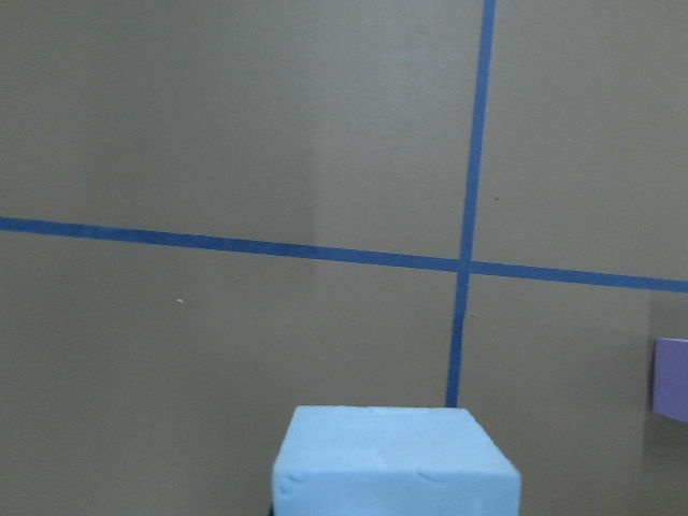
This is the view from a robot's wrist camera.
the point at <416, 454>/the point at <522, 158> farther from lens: the point at <522, 158>
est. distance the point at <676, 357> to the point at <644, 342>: 0.026 meters
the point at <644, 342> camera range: 0.406 meters
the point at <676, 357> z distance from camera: 0.384 meters
